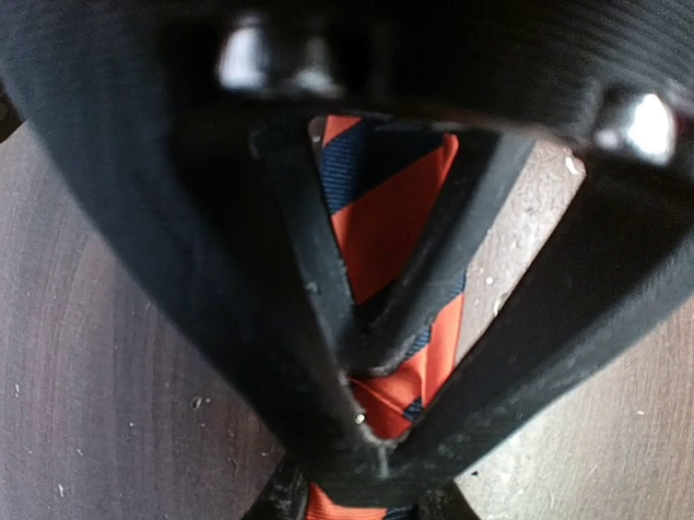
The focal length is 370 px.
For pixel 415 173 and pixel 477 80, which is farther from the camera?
pixel 415 173

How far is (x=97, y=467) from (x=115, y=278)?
0.073m

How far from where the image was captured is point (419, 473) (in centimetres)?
4.7

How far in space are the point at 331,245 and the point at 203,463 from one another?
8.4 cm

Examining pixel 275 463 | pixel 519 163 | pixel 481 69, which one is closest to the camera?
pixel 481 69

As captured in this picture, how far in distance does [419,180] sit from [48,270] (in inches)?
5.80

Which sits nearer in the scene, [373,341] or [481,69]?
[481,69]

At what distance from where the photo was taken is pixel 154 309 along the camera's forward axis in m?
0.111

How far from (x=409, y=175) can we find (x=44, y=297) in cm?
14.9

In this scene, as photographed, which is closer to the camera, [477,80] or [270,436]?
[477,80]

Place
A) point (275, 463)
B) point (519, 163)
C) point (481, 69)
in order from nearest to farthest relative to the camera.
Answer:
point (481, 69)
point (519, 163)
point (275, 463)

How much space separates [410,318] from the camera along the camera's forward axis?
0.082 metres

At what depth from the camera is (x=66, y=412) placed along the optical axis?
0.349 feet

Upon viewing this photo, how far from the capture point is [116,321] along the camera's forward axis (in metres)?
0.111

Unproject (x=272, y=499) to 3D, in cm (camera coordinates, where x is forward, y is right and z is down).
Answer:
(6.2, -1.5, 4.8)

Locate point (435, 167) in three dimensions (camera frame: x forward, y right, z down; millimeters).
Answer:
(103, 26, -27)

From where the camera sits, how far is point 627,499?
0.272ft

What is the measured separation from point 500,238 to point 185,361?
105 mm

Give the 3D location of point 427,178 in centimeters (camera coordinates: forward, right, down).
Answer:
(10.3, 2.3, -2.4)

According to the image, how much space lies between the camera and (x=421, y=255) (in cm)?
7.9

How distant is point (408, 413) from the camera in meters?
0.081

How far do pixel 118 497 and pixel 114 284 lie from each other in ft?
0.262

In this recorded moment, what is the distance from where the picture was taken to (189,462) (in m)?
0.100
